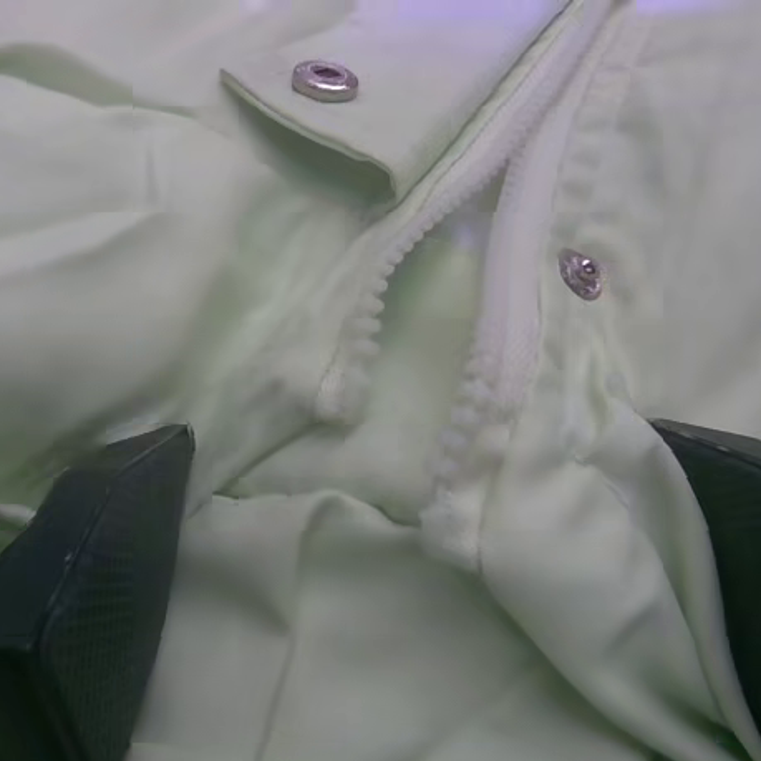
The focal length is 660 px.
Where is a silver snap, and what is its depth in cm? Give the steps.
Location: (324, 82)
Endpoints: (292, 81), (357, 81)
Span in the image = 357 - 292 = 65 px
True span: about 1.2 cm
Depth = focal length * true span / span in the image = 660 * 1.2 / 65 = 12.2 cm
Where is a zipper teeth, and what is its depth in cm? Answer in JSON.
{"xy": [347, 382], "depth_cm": 9.0}
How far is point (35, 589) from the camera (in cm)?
6.1
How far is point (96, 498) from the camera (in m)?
0.070
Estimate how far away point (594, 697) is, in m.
0.076
